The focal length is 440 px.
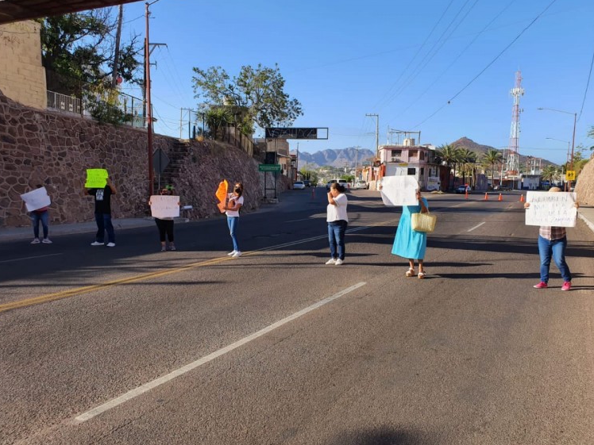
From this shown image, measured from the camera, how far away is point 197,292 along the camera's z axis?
22.3 ft

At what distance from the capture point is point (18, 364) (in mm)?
4074

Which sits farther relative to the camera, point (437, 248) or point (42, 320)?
point (437, 248)

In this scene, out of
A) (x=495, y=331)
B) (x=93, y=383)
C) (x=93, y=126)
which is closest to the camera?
(x=93, y=383)

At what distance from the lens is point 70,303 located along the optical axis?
19.8 feet

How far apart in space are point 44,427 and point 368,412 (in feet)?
7.59

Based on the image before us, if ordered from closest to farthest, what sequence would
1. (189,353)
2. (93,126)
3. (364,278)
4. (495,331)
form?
(189,353) < (495,331) < (364,278) < (93,126)

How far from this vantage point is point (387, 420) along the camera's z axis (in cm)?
326

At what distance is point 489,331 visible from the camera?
5.26 metres

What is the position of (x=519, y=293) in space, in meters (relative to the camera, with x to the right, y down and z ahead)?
(3.58, 1.13, 7.13)

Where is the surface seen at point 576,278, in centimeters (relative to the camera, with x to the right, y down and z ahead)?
(523, 104, 831)

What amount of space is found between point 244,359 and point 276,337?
680 mm

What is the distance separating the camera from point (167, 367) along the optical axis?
4074mm

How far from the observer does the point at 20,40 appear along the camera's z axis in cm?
2018

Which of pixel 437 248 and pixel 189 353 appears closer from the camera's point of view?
pixel 189 353

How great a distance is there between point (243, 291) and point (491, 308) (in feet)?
11.9

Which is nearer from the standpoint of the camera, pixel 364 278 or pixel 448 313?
pixel 448 313

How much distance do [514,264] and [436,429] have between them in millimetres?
7589

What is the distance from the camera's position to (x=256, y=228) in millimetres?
16839

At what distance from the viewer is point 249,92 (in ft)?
168

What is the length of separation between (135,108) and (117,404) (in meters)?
22.2

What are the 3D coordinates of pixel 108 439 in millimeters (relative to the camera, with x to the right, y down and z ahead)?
(-1256, 1448, 2947)

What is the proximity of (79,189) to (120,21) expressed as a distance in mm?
19751
